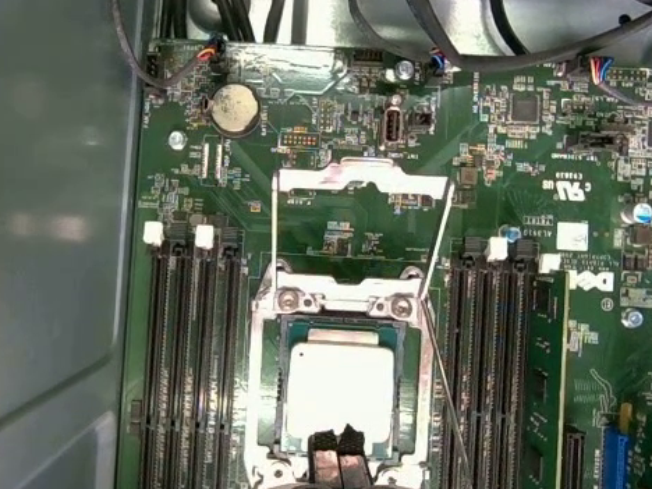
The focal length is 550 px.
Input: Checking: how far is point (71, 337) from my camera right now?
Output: ~7.1 in
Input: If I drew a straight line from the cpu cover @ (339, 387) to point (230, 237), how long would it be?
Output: ~2.9 in
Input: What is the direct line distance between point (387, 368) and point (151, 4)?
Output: ~7.3 in
